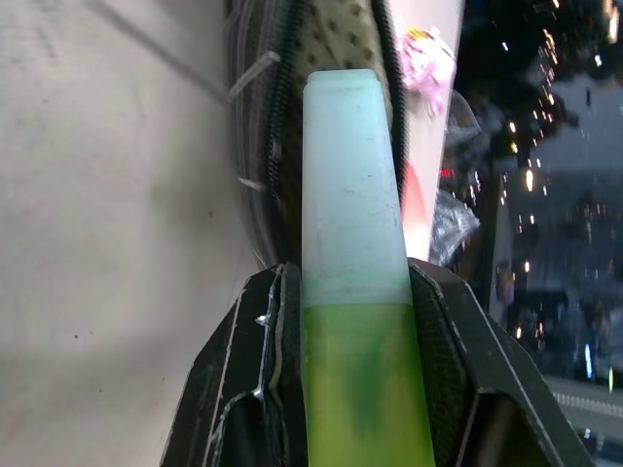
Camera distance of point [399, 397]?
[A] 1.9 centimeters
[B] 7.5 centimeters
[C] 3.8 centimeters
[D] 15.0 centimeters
B
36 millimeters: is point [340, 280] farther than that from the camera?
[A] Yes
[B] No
A
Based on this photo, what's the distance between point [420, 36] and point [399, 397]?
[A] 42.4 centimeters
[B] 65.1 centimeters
A
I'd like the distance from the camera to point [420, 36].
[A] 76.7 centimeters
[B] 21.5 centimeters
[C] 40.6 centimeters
C
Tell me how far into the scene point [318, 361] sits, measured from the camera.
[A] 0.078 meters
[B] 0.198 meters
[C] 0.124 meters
A
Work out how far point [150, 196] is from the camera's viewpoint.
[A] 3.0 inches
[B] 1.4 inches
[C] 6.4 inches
C
